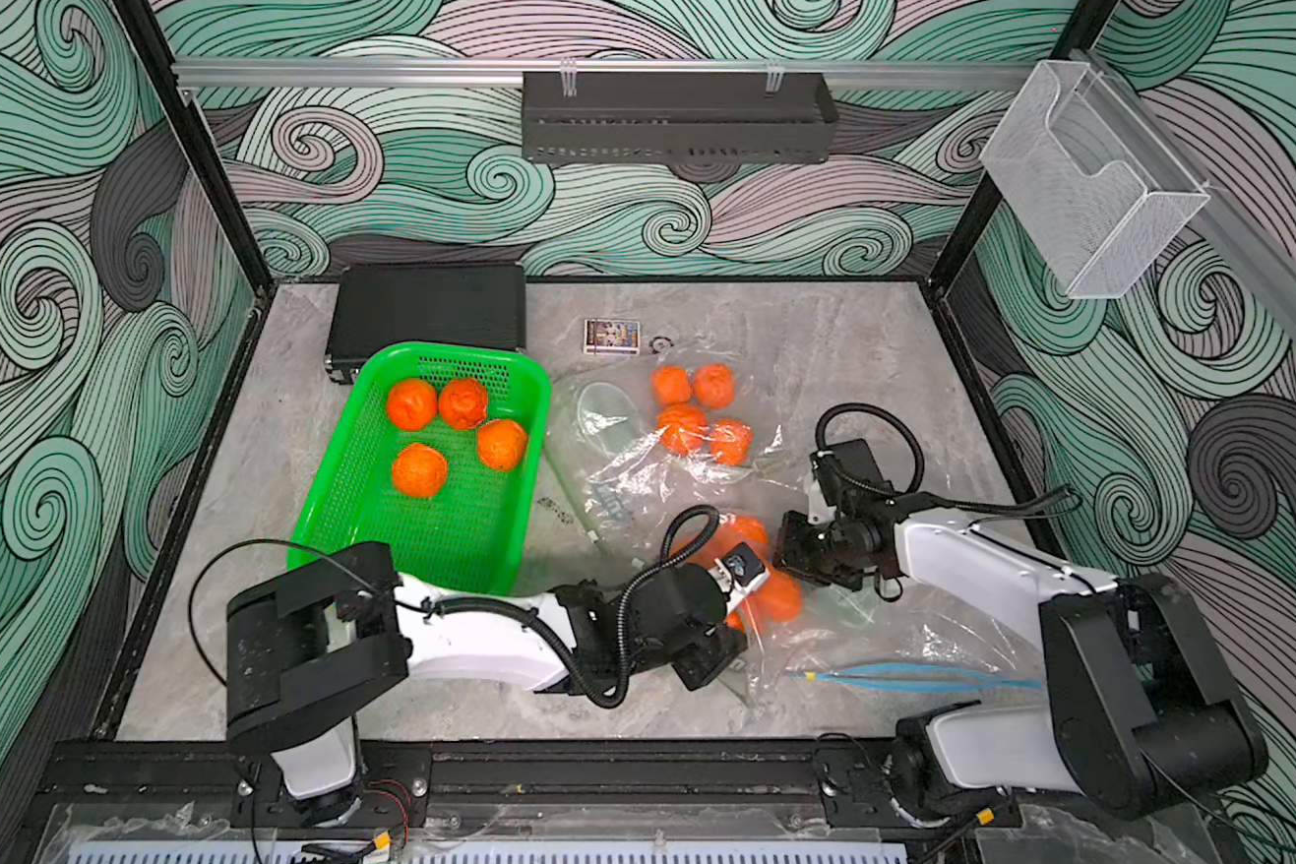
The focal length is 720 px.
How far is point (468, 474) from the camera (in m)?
0.99
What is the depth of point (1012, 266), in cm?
108.9
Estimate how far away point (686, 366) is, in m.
1.09
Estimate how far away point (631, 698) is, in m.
0.81
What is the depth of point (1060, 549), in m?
0.98
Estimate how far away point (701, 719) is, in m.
0.81
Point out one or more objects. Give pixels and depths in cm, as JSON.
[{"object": "blue-zip bag of oranges", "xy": [857, 655], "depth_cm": 83.6}, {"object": "orange fruit taken out", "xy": [411, 403], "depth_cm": 98.7}, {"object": "black base rail", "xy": [394, 779], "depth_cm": 74.5}, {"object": "small card box", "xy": [602, 337], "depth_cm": 113.5}]
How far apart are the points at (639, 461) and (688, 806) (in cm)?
39.3
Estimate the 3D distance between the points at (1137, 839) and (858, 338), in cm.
67.6
